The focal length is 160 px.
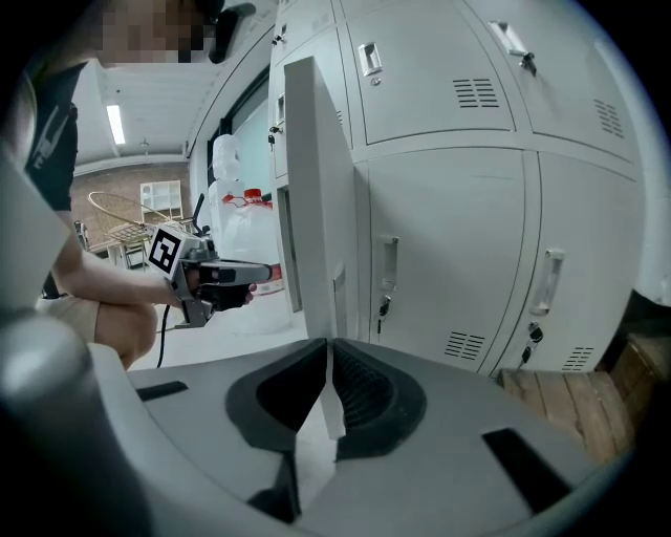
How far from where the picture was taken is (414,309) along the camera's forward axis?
291 millimetres

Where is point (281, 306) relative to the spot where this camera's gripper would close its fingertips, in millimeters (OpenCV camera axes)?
(-181, 98, 423)

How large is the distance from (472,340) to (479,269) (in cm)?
14.3

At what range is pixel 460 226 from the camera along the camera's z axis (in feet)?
0.693

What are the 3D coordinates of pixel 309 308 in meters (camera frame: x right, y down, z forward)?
(-0.017, 0.031, 0.105)

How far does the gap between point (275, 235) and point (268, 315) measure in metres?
0.274

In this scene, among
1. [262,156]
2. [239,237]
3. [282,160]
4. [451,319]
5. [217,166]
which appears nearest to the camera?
[451,319]

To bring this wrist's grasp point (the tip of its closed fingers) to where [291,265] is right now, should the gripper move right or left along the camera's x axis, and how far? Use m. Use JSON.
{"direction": "left", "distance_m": 0.136}

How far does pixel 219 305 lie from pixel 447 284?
40.0 centimetres

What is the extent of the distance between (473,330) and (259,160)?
2.389 m

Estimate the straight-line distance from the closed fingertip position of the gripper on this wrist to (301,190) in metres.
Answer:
0.101

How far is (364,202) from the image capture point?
29.9cm

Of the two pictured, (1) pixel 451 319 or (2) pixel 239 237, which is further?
(2) pixel 239 237

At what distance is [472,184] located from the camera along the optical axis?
0.183 metres

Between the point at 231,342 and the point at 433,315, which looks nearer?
the point at 433,315

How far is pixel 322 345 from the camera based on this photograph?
9.9 cm

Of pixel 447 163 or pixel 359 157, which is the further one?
pixel 359 157

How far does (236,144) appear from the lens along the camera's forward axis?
120.6cm

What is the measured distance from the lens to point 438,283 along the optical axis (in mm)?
253

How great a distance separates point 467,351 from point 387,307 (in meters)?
0.193

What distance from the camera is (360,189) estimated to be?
297 mm

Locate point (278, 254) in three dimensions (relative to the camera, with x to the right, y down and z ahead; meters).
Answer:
(-0.189, -0.032, 0.511)

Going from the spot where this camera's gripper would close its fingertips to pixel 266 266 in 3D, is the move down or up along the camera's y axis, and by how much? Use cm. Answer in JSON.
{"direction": "up", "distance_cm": 4.8}

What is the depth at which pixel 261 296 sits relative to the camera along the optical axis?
0.507m

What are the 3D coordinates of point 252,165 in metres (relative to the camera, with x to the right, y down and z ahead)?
(-1.129, -1.346, 1.810)

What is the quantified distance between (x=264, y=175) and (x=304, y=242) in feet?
6.872

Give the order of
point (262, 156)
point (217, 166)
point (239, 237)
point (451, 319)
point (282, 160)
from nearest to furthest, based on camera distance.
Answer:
point (451, 319)
point (282, 160)
point (239, 237)
point (217, 166)
point (262, 156)
